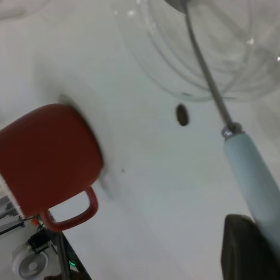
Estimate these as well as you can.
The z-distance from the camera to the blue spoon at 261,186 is 0.105m.
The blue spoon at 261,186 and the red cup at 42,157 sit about 0.233m from each other.
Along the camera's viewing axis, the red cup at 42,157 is 0.305m out.
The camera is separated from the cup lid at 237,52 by 0.145m.
